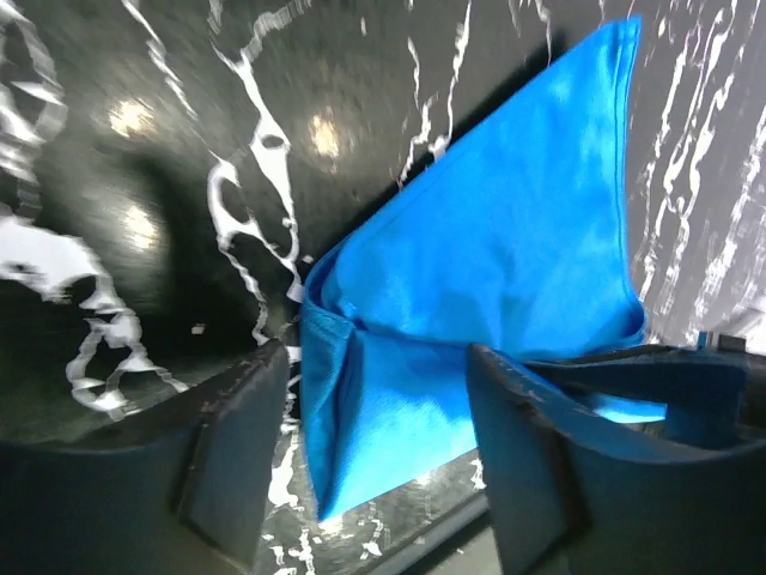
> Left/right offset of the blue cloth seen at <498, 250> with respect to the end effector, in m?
From here, 0.052 metres to the right.
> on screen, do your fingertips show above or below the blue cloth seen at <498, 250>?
In the frame, the fingertips are below the blue cloth seen at <498, 250>.
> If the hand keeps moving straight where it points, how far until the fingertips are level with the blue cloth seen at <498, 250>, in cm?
6.7 centimetres along the approach axis.
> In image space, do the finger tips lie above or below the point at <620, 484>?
In the image, the finger tips are above the point at <620, 484>.
